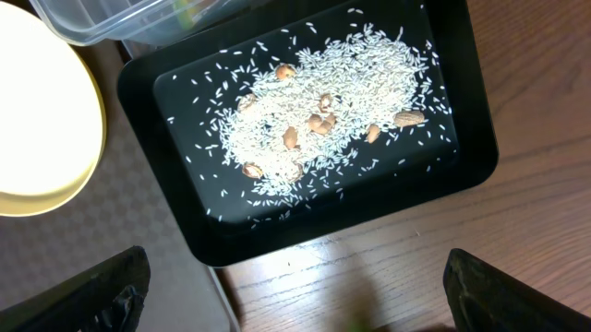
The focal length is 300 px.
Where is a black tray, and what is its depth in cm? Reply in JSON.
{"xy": [159, 92], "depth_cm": 27.1}
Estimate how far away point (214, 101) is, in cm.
27.2
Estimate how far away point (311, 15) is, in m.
0.255
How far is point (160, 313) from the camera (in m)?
0.321
